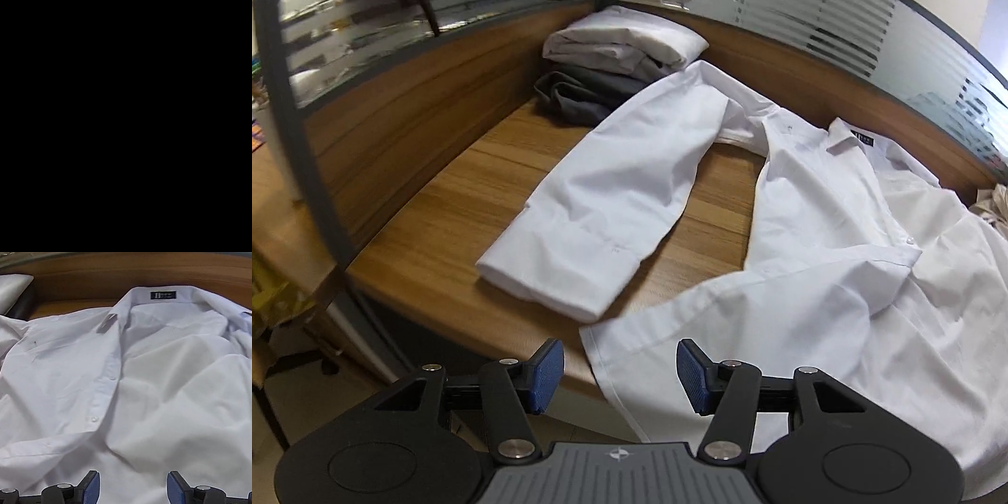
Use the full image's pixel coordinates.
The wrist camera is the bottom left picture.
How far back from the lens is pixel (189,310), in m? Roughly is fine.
0.49 meters
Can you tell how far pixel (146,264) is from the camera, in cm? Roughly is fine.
53 centimeters
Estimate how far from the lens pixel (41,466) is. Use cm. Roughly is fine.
30 centimeters
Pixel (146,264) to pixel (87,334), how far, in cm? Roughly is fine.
22 centimeters
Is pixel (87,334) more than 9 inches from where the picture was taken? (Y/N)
Y
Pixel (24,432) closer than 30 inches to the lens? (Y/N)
Y
